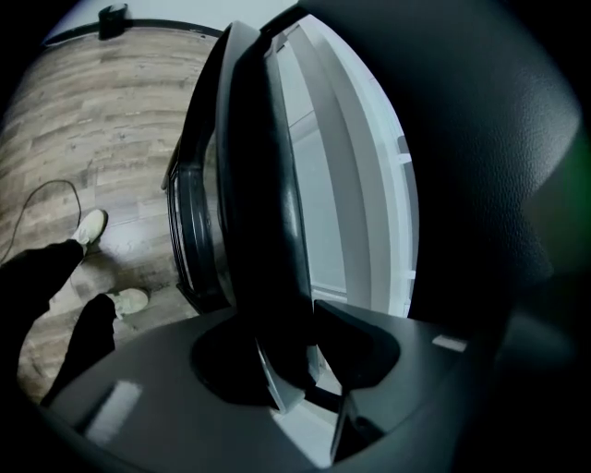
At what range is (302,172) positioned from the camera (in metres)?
0.89

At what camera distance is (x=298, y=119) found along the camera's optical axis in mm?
784

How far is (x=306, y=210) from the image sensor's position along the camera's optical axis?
956 millimetres

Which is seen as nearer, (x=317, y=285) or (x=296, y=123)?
(x=296, y=123)

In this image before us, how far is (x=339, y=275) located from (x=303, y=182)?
68.0 cm

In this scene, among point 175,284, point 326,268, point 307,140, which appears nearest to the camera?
point 175,284

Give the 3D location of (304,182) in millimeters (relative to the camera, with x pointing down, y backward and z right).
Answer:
(-347, -904, 74)

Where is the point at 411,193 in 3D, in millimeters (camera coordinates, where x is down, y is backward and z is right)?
(-170, -471, 499)

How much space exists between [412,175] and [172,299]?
47.35 inches

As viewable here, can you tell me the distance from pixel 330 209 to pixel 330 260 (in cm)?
34.4

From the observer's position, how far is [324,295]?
3.074ft

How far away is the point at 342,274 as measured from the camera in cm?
87.7

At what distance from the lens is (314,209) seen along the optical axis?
35.57 inches

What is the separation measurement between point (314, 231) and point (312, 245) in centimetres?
11.0

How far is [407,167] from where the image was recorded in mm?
454

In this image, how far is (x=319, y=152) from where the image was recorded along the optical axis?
30.14 inches

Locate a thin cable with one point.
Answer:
(31,195)
